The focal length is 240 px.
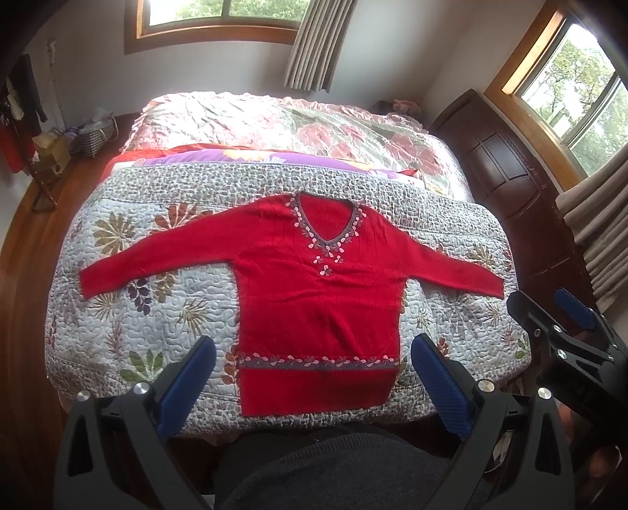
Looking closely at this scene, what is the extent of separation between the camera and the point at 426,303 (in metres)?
0.669

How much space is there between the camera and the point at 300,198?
0.654 meters

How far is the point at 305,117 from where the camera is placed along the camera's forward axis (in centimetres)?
121.7

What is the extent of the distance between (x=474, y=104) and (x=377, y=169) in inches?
50.69

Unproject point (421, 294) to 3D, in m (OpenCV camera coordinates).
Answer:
(0.318, 0.082, 0.663)

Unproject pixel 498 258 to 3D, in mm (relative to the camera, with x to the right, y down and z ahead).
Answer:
(701, -32, 720)

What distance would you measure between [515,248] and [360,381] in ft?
3.598

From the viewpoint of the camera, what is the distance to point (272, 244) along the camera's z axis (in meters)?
0.601

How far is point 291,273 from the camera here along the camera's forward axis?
0.584m

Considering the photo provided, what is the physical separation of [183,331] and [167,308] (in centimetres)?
6.8

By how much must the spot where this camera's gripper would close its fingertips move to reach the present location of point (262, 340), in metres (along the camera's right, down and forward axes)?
(-0.115, 0.129, 0.382)

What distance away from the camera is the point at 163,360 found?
44.7 centimetres

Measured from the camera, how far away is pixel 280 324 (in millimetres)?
530

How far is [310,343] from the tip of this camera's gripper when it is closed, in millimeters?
423

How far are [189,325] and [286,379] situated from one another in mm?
253

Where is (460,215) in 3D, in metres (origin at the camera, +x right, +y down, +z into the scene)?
(0.550, -0.195, 0.774)

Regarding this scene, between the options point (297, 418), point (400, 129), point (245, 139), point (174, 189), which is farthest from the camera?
point (400, 129)

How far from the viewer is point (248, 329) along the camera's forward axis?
511mm

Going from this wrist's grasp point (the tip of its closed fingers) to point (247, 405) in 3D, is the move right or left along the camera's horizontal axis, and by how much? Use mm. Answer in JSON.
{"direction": "left", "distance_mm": 147}

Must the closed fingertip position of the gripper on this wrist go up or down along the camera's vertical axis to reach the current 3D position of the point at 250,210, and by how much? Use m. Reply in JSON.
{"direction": "up", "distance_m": 0.186}

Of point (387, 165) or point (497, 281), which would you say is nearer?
point (497, 281)

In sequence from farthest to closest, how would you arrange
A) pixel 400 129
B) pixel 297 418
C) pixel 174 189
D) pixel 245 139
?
pixel 400 129 → pixel 245 139 → pixel 174 189 → pixel 297 418

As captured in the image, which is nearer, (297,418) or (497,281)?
(297,418)

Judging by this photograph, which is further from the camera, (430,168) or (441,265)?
(430,168)

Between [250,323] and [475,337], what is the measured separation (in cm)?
67.1

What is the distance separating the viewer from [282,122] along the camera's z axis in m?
1.167

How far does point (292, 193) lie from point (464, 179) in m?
1.122
